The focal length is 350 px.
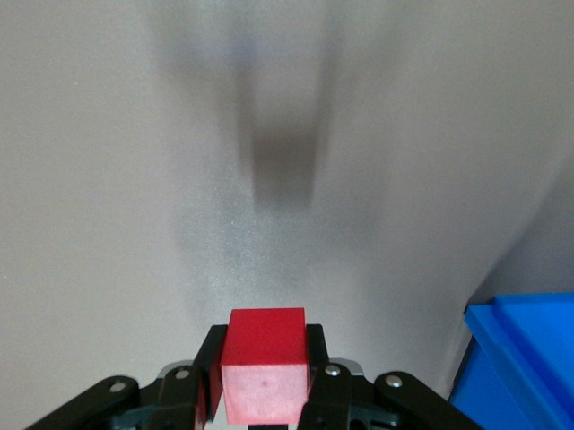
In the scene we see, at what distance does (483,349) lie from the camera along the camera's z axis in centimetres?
25.7

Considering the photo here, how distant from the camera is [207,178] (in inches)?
8.34

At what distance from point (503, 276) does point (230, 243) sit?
21.0 centimetres

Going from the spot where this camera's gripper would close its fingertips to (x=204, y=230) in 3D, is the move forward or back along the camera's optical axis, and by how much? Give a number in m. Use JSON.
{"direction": "forward", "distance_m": 0.066}

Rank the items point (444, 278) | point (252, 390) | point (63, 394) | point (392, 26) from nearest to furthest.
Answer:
point (252, 390) → point (392, 26) → point (444, 278) → point (63, 394)

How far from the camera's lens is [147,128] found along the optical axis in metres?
0.195

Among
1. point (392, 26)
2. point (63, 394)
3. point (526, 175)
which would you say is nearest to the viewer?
point (392, 26)

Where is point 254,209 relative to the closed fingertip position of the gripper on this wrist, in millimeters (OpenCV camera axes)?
(-12, -64, 60)

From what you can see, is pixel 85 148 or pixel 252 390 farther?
pixel 85 148

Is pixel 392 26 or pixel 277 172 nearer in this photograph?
pixel 392 26

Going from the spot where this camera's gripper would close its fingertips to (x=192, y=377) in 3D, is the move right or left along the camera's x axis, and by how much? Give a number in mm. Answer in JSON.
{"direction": "left", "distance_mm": 21}

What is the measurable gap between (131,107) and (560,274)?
12.87 inches

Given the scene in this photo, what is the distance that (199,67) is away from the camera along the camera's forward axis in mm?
181

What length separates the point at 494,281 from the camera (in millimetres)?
269

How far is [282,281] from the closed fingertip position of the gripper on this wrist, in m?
0.093

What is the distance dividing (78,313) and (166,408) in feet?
0.694

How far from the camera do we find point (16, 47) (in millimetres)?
171

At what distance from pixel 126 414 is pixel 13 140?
0.173 metres

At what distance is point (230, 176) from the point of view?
0.212 meters

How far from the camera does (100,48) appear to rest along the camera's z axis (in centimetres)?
17.3

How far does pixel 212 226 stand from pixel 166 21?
0.119m

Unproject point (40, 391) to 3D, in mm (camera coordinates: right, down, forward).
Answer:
(-218, 154, 303)

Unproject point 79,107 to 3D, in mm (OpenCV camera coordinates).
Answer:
(-114, -59, 187)

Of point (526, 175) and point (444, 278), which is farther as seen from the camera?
point (444, 278)

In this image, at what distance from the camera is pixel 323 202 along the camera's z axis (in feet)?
0.737

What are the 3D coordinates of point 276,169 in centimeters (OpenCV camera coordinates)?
(-0.8, -2.8, 21.2)

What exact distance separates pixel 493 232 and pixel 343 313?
125 mm
